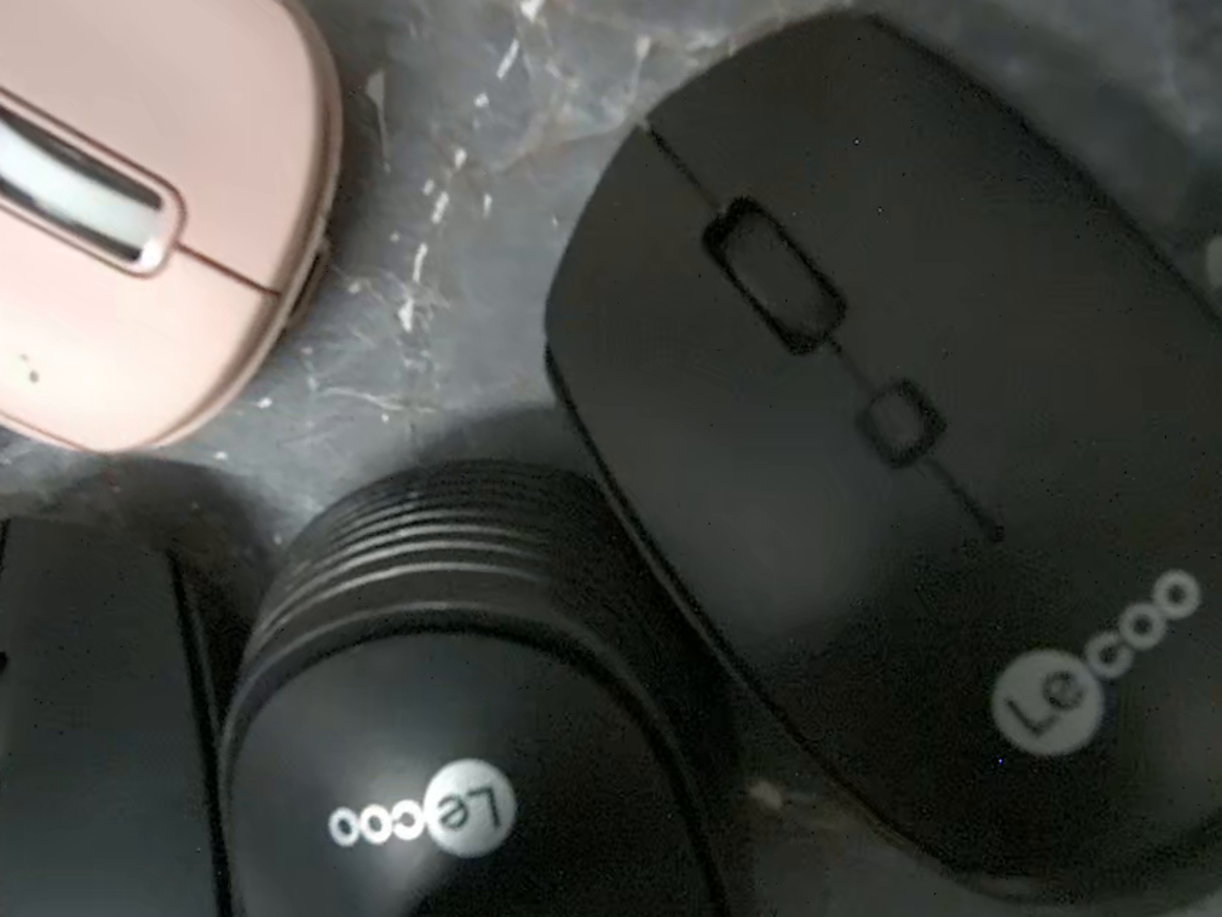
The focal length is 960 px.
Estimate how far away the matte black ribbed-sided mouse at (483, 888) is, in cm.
10.9
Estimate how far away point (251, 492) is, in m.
0.131
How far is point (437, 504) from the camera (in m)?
0.110
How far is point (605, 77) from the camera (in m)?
0.118
